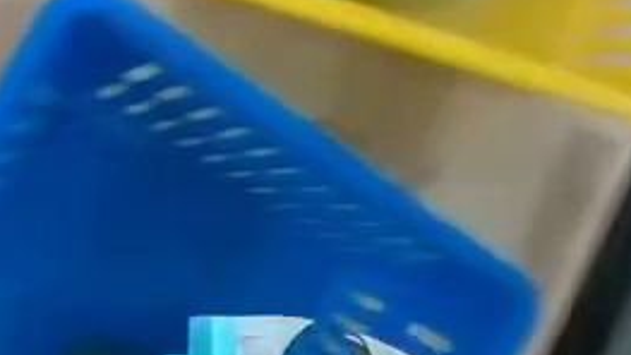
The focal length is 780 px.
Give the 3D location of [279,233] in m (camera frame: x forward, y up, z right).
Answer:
(0.212, -0.015, -0.010)

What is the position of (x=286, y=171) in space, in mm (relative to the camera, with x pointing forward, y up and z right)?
(183, 1, -7)

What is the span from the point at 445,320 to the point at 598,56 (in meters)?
0.082

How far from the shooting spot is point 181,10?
19.9cm

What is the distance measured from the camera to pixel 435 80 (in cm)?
23.0

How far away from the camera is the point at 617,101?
182 millimetres

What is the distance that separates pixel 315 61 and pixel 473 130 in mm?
53

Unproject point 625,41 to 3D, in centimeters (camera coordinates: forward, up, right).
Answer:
(21.9, 3.3, 7.5)

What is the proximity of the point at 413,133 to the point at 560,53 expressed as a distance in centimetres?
4.2

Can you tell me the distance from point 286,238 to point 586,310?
10.3 centimetres

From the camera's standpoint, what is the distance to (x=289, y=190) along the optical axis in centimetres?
19.5

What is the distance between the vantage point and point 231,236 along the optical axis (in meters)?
0.207

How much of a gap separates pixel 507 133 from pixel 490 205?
21 mm

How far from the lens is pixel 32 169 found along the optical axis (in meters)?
0.183

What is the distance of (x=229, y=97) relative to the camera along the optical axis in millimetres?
155

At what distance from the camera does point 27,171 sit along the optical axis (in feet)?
0.598

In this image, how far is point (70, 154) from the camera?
0.613 ft

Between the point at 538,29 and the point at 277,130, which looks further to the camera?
the point at 538,29

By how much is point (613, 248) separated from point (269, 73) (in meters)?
0.122

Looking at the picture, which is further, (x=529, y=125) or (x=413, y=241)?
(x=529, y=125)
